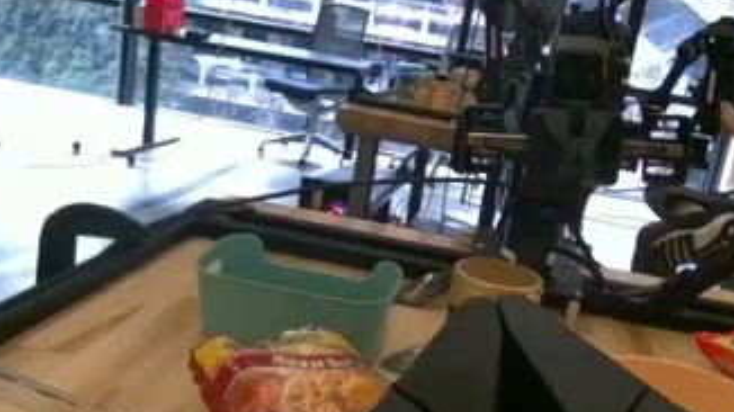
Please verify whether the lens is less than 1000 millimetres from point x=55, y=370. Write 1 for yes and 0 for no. 1
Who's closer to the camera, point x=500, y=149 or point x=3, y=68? Point x=500, y=149
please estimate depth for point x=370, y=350 Around 549 millimetres
